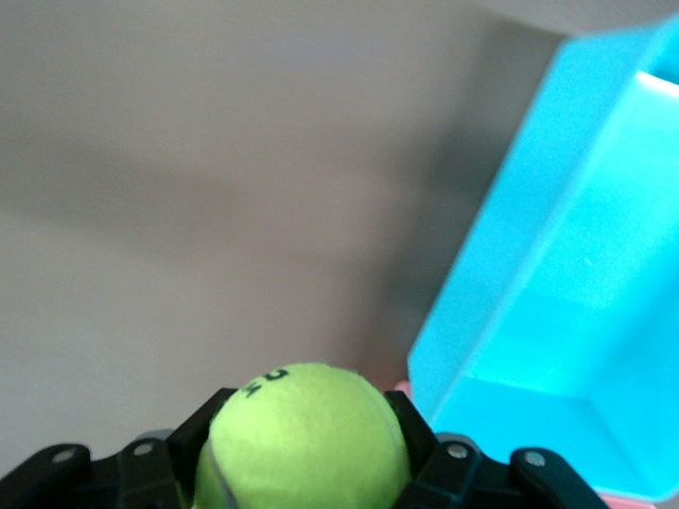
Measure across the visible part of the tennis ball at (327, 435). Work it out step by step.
Physical size ≈ 5.5 cm
Opposite edges: (208, 435), (402, 435)
Size in the image = 402 - 208 = 194 px
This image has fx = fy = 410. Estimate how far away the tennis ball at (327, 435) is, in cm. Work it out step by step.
Depth = focal length × physical size / size in the image = 410 × 5.5 / 194 = 11.6 cm
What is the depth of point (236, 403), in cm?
12.1
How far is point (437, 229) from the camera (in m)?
0.329
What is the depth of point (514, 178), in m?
0.293
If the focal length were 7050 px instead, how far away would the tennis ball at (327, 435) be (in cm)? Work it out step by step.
Depth = focal length × physical size / size in the image = 7050 × 5.5 / 194 = 199.9 cm
